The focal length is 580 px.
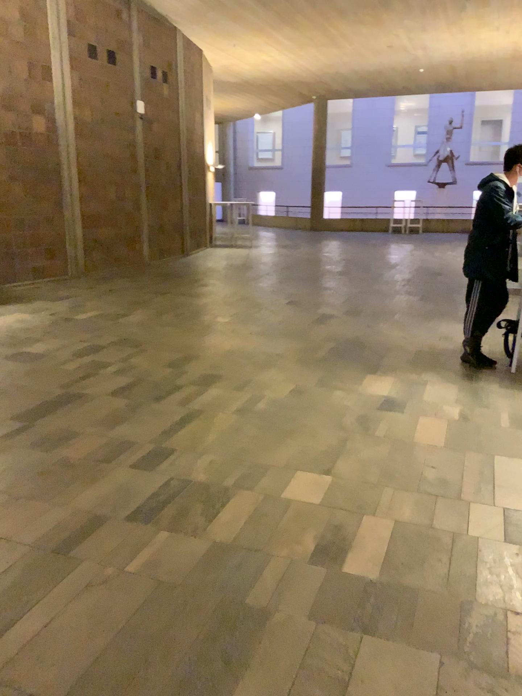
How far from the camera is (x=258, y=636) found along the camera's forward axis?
1.94 metres

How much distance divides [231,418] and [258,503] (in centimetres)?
106

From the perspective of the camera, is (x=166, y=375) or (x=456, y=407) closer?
(x=456, y=407)

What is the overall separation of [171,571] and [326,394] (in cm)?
214

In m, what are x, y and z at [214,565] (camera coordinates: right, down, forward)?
(-0.18, 0.90, 2.30)

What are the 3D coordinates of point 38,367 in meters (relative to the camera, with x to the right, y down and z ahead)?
(-1.78, 0.21, 4.66)

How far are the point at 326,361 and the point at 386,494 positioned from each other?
6.82 feet

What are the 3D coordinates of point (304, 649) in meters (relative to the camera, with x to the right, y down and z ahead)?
(0.14, 1.00, 1.88)

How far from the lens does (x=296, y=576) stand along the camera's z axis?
2.24 metres

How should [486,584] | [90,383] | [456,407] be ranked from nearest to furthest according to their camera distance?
[486,584]
[456,407]
[90,383]

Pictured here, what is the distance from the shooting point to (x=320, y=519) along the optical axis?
2629 mm

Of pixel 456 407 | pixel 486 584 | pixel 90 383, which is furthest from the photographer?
pixel 90 383

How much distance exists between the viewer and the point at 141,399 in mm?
4074

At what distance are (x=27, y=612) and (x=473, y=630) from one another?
1549 mm

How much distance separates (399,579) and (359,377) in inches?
92.9

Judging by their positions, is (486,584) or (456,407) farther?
(456,407)

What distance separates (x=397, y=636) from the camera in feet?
6.34

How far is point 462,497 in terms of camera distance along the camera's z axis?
2812mm

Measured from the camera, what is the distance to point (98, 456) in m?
3.24

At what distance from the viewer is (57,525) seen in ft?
8.44

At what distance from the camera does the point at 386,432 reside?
3.56 metres

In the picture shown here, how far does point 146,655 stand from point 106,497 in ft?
3.47
